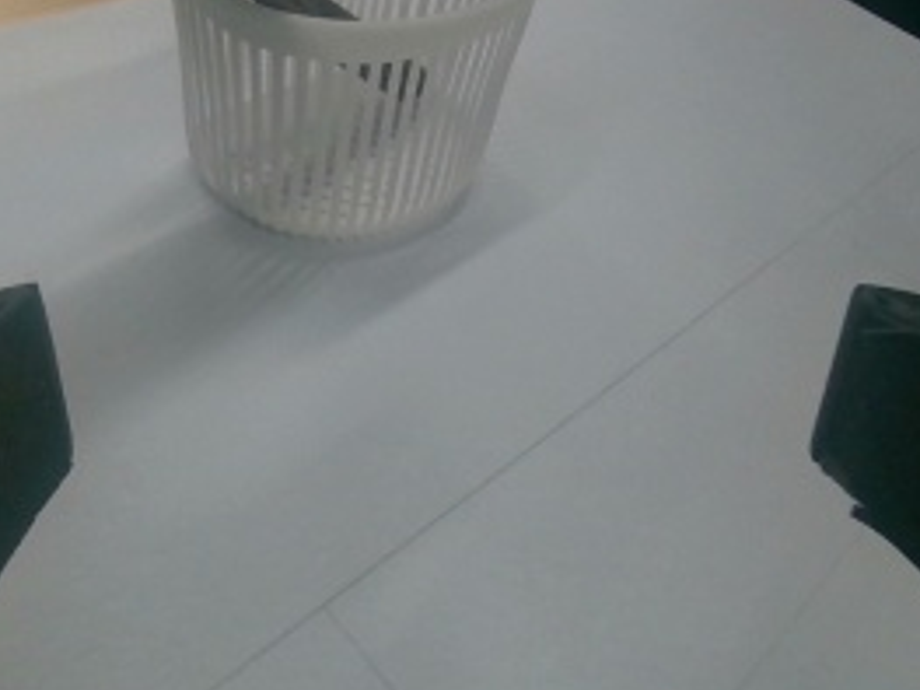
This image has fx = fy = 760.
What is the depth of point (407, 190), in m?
0.280
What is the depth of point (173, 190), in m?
0.299
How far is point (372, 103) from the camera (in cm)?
24.0
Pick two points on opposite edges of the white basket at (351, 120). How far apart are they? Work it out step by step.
Real size ≈ 11.3 cm
Opposite edges: (183, 101), (498, 101)
Size in the image = 498 - 183 = 315 px
